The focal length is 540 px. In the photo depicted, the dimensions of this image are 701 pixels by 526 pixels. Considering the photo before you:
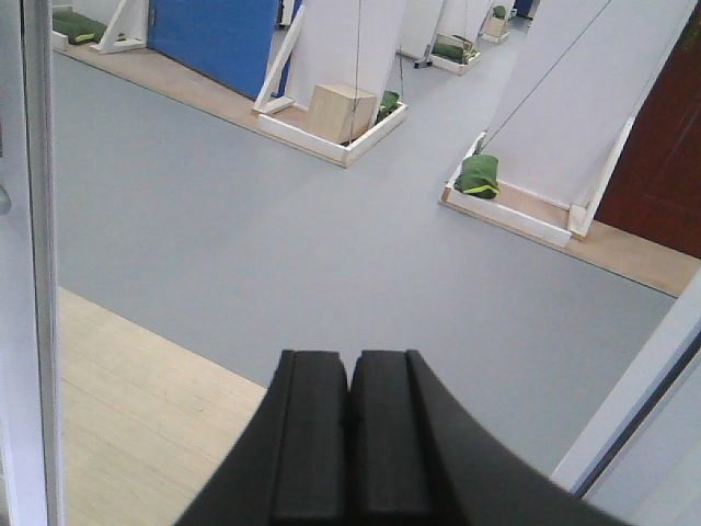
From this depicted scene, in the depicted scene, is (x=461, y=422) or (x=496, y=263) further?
(x=496, y=263)

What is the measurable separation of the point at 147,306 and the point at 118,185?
0.700m

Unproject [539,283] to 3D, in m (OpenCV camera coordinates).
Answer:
(0.799, 0.159, 2.222)

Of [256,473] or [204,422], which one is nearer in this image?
[256,473]

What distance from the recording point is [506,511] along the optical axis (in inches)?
2.50

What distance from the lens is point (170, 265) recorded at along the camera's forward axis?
1.712 m

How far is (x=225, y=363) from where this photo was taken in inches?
56.46

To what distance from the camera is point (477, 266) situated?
2.199 metres

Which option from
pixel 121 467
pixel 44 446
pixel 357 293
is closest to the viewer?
pixel 44 446

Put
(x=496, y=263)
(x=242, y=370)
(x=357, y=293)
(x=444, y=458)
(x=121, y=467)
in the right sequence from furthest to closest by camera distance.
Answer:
(x=496, y=263)
(x=357, y=293)
(x=242, y=370)
(x=121, y=467)
(x=444, y=458)

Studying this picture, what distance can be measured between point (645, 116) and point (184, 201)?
223.3 centimetres

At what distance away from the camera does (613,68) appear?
8.594 ft

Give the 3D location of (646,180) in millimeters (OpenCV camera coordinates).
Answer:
(1558, -333, 2798)

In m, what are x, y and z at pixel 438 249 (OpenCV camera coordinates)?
(0.388, 0.020, 2.240)

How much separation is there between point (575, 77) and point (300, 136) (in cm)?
139.7

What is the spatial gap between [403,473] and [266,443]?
2.1cm

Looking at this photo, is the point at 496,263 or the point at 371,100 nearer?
the point at 496,263

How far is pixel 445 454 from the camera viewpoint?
7.5 cm

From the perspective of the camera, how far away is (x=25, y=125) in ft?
1.513

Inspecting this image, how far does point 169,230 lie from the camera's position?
1.874 meters

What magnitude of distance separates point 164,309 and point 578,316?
1.525 metres

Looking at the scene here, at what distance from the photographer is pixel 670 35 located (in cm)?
249.5

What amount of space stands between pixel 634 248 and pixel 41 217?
2.852 metres
